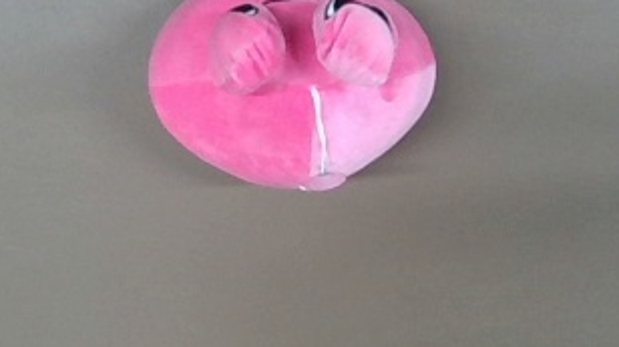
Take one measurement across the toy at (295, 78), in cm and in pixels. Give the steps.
Actual span: about 17.3 cm
Edges: (170, 16), (405, 133)
Span in pixels = sqrt((405 - 170)^2 + (133 - 16)^2) = 263 px
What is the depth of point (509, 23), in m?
0.592
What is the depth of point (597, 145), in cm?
60.3
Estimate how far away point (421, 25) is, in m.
0.594
